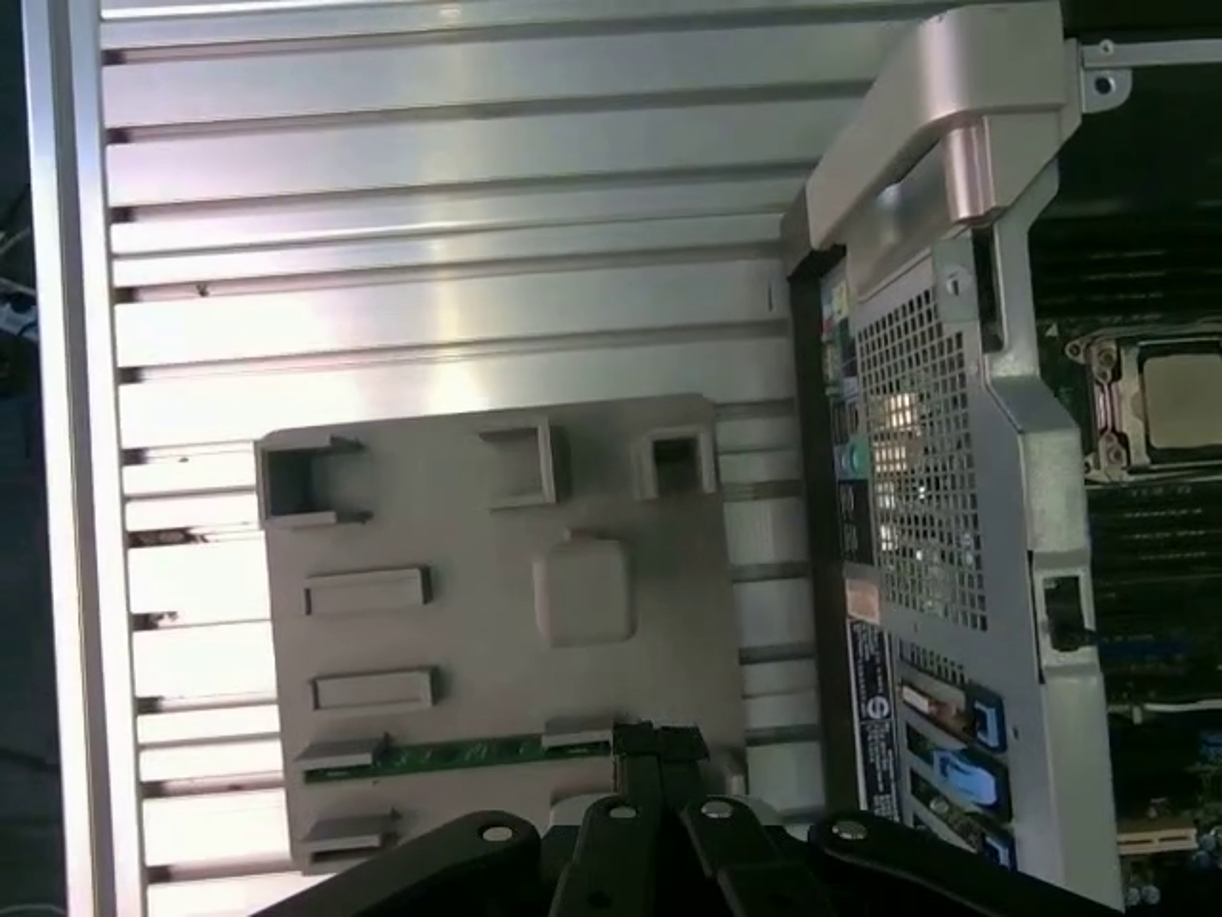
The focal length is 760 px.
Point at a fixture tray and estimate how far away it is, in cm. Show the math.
Location: (438, 631)
Endpoints: (275, 654), (733, 605)
Apparent size = √((733 − 275)² + (654 − 605)²) = 461 px
Actual size ≈ 21.6 cm
Depth = focal length × actual size ÷ apparent size = 760 × 21.6 ÷ 461 = 35.6 cm
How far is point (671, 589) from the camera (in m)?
0.36
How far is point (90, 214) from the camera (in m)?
0.36
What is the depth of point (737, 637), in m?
0.36
